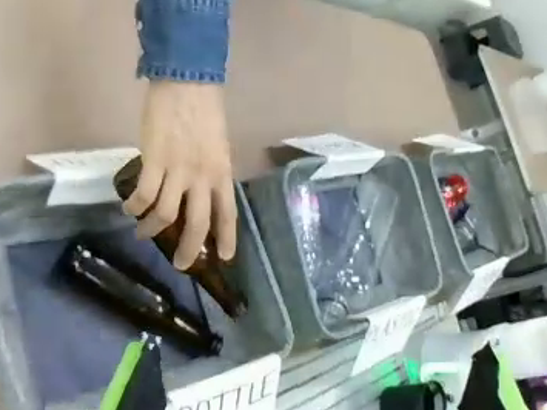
Prompt: Is distance camera to the point at (114,284) smaller than 0.3 meters? Reply YES or NO.
Response: NO

Prompt: distance from camera to the point at (247,87) (m)? Number only.
Response: 0.803

Prompt: Estimate how far from the lens the point at (282,393) is. Give it in m. Number only.
Response: 0.847

